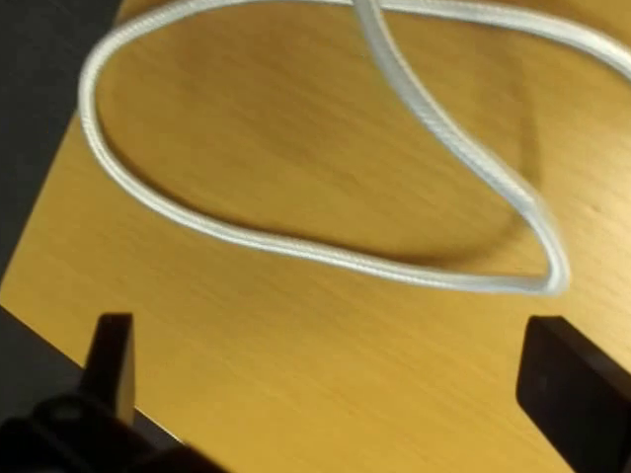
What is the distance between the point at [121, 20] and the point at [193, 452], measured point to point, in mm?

around 191 mm

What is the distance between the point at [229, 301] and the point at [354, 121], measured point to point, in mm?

around 93 mm

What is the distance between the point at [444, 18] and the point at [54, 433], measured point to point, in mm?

around 169 mm

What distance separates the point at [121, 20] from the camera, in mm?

around 247 mm

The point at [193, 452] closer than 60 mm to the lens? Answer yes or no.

no

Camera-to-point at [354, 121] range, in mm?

around 244 mm

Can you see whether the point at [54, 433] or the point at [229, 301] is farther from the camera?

the point at [229, 301]

